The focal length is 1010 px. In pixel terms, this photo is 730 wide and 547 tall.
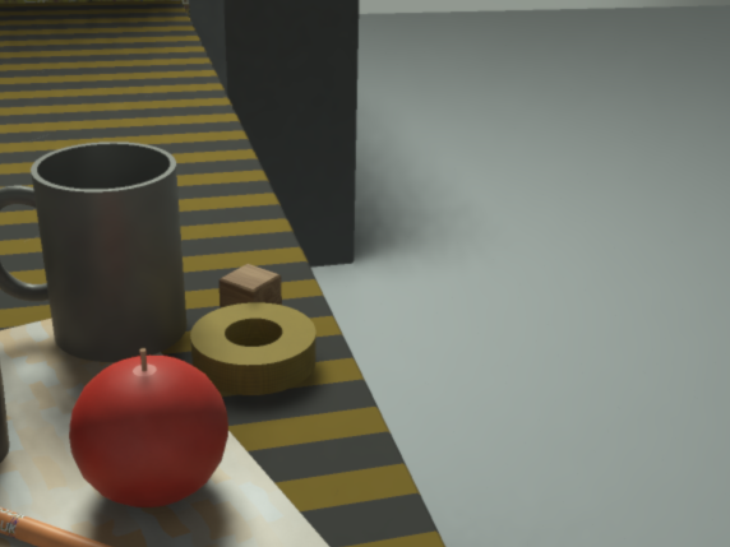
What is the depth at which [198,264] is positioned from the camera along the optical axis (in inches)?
26.69

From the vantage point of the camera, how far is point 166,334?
576 mm

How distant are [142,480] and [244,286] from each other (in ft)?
0.619

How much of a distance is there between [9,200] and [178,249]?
3.63 inches

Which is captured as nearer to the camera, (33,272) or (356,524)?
(356,524)

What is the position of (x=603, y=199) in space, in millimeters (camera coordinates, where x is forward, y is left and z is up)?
(2874, -681, 212)

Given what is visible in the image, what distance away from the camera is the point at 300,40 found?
7.160 feet

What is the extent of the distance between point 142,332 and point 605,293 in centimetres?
191.6

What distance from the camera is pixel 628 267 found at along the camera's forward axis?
2.483 m

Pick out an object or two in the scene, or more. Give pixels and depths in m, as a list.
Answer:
- mug (101, 247): 0.534 m
- cube (250, 287): 0.593 m
- pen (73, 546): 0.421 m

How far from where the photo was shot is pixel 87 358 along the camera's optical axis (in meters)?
0.566

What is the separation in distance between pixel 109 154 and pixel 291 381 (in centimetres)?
17.0

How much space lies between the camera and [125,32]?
4.033 ft

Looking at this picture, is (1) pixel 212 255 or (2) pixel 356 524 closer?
(2) pixel 356 524

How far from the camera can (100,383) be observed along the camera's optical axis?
43.9 centimetres

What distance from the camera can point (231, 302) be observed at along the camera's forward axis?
604 millimetres

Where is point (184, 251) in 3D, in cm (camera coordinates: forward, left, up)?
(69.5, 12.3, 1.5)
